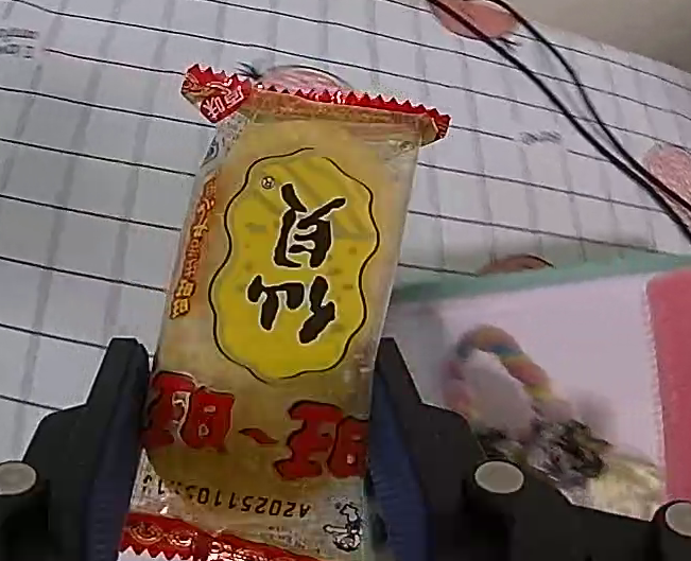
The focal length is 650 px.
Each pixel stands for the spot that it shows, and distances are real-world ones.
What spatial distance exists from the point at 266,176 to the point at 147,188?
0.591 feet

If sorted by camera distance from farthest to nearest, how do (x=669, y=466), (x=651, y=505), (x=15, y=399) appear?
1. (x=651, y=505)
2. (x=15, y=399)
3. (x=669, y=466)

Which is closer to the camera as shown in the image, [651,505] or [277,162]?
[277,162]

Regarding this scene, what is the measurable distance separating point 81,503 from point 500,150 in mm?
316

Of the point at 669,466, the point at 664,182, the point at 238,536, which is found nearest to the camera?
the point at 238,536

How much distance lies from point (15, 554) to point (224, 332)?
0.053 m

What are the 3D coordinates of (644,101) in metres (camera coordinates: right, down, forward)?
(0.213, -0.117, 0.413)

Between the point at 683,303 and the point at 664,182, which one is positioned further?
the point at 664,182

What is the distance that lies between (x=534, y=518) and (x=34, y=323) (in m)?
0.220

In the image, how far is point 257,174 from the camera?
117mm

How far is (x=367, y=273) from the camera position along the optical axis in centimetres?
11.6

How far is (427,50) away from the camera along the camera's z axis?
367 millimetres

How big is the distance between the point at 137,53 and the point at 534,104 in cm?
23.2

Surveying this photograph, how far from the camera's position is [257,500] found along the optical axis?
108 millimetres

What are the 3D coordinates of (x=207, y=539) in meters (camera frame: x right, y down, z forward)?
(-0.023, 0.046, 0.107)

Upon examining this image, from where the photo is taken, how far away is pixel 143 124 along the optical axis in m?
0.292

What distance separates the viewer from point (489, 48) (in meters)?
0.384

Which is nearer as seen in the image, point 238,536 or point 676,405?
point 238,536

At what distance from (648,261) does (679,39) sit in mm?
276

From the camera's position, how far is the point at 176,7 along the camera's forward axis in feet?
1.072

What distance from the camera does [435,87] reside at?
356 millimetres

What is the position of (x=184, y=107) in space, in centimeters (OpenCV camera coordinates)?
(-7.7, -8.3, 30.1)

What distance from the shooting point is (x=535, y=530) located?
0.075 m
